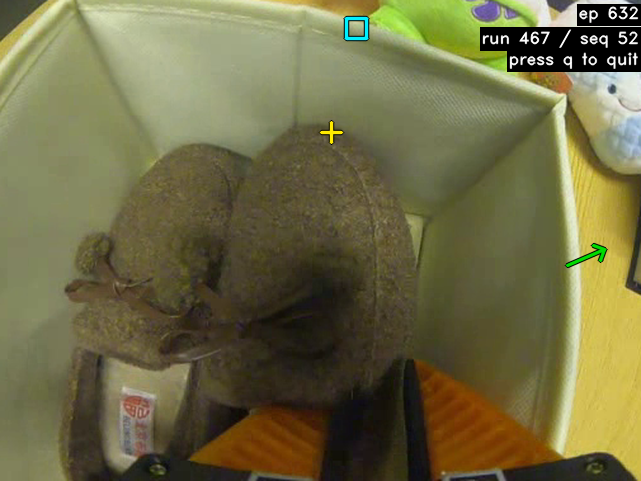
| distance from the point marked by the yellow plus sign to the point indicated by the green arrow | 0.277 m |
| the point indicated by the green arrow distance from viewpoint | 0.289 m |
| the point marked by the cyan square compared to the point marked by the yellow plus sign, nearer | The point marked by the cyan square |
